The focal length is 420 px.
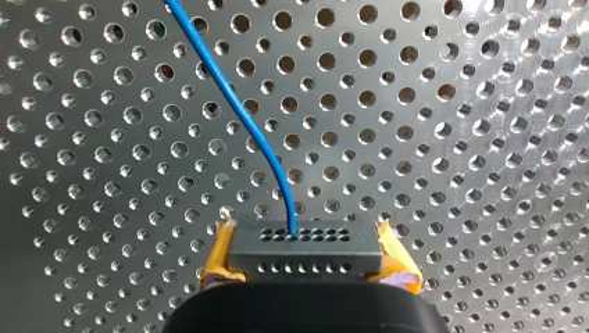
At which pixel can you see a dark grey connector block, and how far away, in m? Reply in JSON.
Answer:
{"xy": [306, 249], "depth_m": 0.110}

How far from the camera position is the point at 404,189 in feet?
0.78

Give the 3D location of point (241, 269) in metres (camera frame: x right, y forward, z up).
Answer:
(-0.015, 0.112, -0.025)

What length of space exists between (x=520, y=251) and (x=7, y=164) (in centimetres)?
29.7

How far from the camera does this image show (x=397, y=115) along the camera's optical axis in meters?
0.22

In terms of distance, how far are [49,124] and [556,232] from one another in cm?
29.2

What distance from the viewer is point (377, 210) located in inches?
9.52

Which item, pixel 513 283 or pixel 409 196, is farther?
pixel 513 283

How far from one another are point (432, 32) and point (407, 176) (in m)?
0.08

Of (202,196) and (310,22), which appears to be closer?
(310,22)

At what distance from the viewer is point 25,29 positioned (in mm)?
197

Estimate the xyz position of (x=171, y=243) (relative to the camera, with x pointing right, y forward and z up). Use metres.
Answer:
(-0.074, 0.247, -0.039)

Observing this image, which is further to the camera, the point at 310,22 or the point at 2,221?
the point at 2,221

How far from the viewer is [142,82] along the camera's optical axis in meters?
0.21

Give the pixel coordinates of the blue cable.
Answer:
[238,106]

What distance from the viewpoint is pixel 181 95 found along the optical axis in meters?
0.21

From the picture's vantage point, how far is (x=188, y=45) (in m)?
0.20

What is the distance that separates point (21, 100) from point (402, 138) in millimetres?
197

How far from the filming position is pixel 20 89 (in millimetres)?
208
